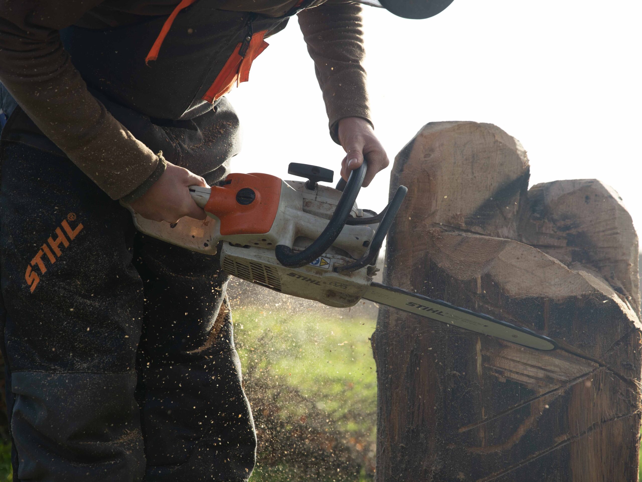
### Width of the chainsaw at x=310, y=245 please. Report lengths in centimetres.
26.6 centimetres

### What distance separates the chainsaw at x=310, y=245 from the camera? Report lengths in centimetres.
104.2 centimetres

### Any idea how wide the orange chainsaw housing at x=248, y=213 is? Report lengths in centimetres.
12.9 centimetres

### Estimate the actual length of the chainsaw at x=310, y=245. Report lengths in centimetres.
81.6 centimetres

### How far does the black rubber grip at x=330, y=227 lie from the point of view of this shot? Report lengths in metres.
1.046 metres

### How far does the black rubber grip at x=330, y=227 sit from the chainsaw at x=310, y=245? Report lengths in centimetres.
4.8 centimetres

